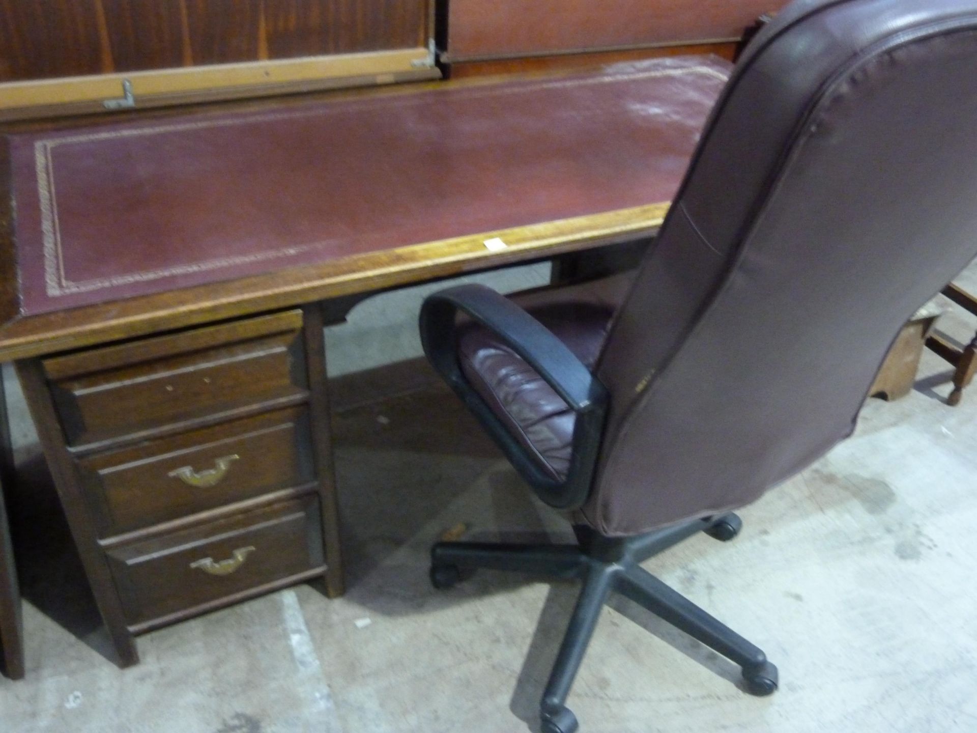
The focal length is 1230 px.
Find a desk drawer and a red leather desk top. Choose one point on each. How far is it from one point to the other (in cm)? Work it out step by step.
Desk drawer: pixel (178, 377), depth ≈ 207.3 cm
Red leather desk top: pixel (343, 179), depth ≈ 229.9 cm
Offset in the image plane ≈ 44.5 cm
Depth offset = 229.9 − 207.3 = 22.6 cm
Straight-line distance = √(offset in the image plane² + depth offset²) = √(44.5² + 22.6²) = 49.9 cm
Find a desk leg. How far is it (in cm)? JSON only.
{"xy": [74, 509], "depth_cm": 213.8}
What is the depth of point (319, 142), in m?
2.435
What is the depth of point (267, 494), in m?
2.328
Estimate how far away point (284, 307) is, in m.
2.081
